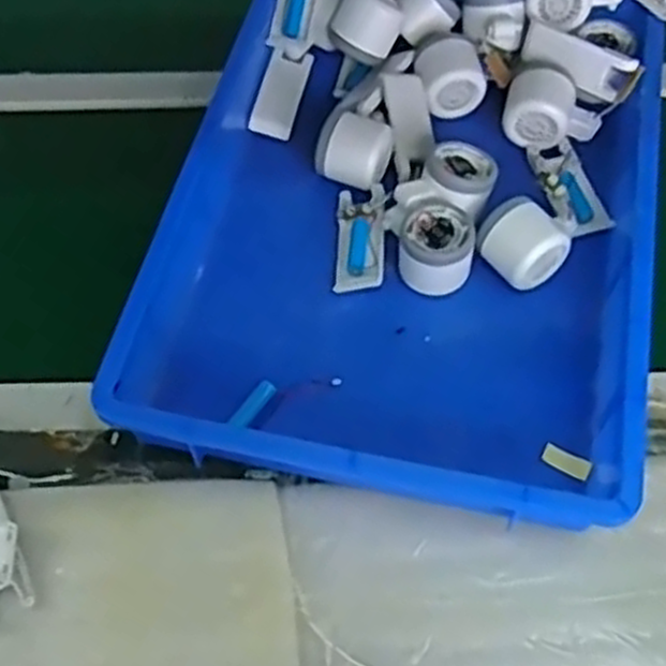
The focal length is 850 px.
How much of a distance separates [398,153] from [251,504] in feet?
1.11

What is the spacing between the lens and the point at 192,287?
0.70 m

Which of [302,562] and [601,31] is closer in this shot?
[302,562]

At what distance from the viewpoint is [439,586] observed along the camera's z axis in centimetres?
58.1

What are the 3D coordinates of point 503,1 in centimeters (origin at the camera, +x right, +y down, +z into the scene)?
(15.6, -30.3, 79.2)

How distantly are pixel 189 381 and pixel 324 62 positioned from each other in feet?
1.20

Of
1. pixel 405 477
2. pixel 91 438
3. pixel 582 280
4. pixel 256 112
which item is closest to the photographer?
pixel 405 477

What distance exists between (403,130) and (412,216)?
0.363 feet

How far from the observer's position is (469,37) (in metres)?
0.80

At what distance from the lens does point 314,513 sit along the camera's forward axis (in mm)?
600

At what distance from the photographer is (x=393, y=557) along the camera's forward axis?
23.23 inches

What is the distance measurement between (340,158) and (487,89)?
166mm

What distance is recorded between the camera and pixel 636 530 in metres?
0.59

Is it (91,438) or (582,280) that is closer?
(91,438)

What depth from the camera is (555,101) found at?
0.75 meters

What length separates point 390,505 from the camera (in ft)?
2.00

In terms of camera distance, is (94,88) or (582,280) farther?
(94,88)

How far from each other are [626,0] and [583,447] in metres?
0.42

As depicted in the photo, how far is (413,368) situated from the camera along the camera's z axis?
66.0 centimetres

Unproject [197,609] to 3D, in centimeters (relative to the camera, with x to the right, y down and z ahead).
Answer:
(-9.1, 18.6, 56.4)

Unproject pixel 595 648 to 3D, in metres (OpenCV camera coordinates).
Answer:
(0.173, 0.208, 0.553)

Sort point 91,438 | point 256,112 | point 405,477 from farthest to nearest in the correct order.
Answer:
1. point 256,112
2. point 91,438
3. point 405,477

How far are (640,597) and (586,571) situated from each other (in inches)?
1.51
